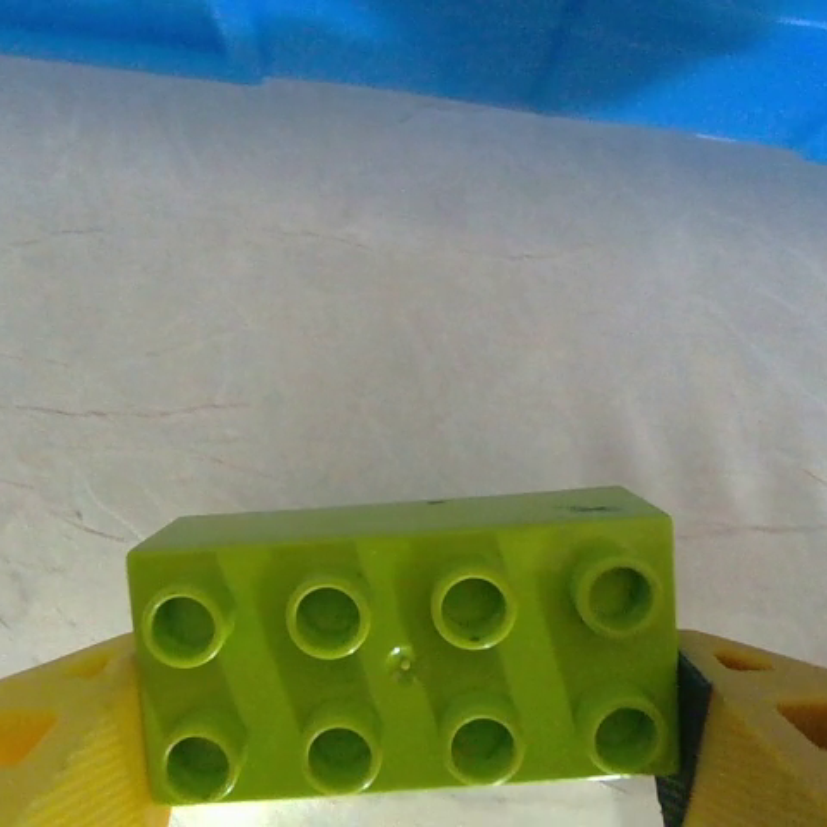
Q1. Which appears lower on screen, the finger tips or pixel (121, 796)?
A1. pixel (121, 796)

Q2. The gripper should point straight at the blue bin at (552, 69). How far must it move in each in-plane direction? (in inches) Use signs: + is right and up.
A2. (0.8, 2.9)

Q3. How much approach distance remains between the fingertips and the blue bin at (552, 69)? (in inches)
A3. 1.9

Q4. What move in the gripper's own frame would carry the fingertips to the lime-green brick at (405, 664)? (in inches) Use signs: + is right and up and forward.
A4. (-0.1, 0.5, -0.4)

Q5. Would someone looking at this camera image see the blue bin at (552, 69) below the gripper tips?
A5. no

